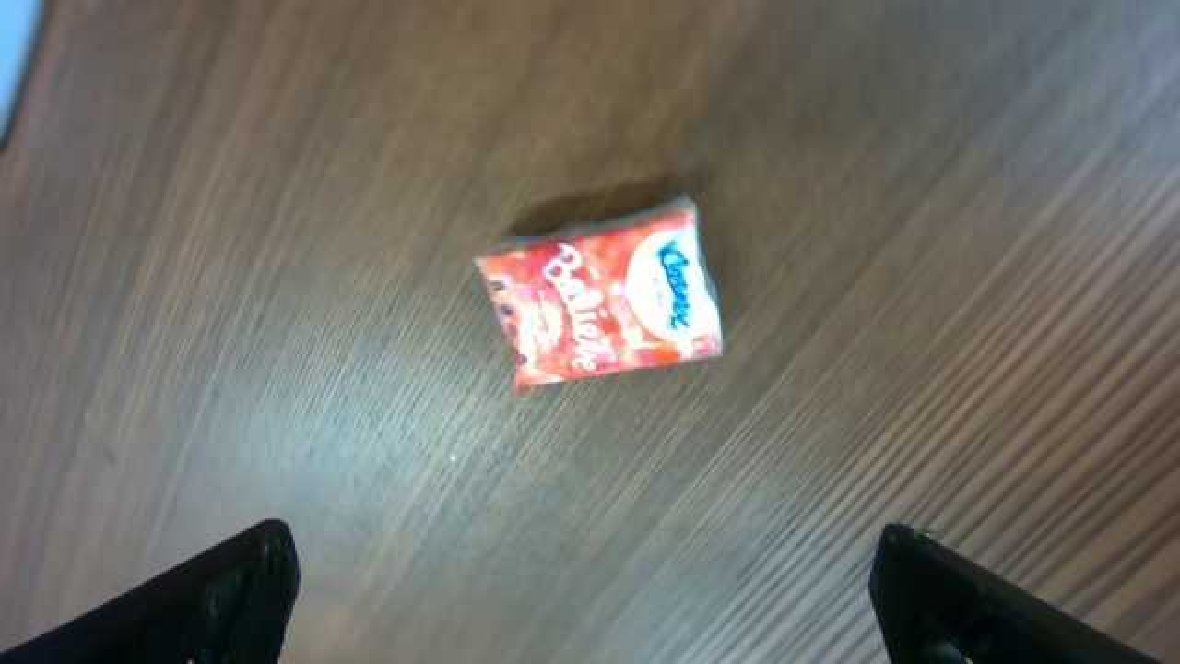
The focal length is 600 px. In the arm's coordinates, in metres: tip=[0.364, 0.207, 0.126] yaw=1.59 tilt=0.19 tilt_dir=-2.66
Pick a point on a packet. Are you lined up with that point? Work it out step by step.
Packet: pixel (603, 294)
Where the gripper would land: (613, 355)
Gap right in the picture ~ -0.004 m
Gap up in the picture ~ 0.021 m
Picture right, in the arm's axes = (cos(yaw), sin(yaw)) = (cos(1.59), sin(1.59)) = (-0.019, 1.000)
Picture up, in the arm's axes = (-sin(yaw), cos(yaw)) = (-1.000, -0.019)
Move = gap right * picture right + gap up * picture up = -0.004 * (-0.019, 1.000) + 0.021 * (-1.000, -0.019) = (-0.021, -0.004) m
New position = tip + move = (0.364, 0.207) + (-0.021, -0.004) = (0.343, 0.203) m
Length of the move = sqrt((-0.021)**2 + (-0.004)**2) = 0.021 m
Lined up (within 0.02 m)? 0.021 >= 0.02, so no
